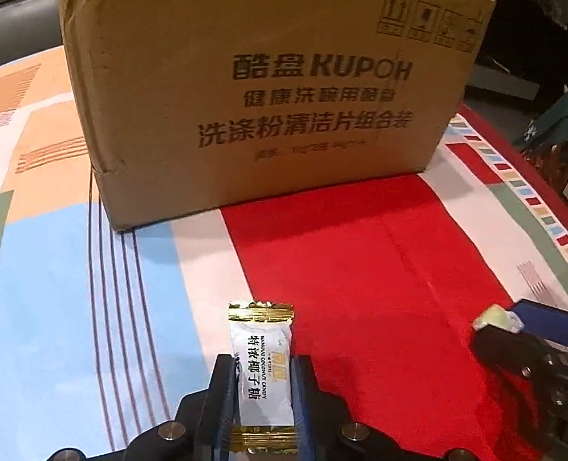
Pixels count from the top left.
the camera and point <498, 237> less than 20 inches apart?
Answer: Yes.
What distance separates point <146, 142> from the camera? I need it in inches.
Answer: 5.8
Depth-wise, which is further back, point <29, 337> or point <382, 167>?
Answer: point <382, 167>
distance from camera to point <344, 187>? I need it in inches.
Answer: 9.2
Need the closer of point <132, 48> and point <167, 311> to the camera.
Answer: point <132, 48>
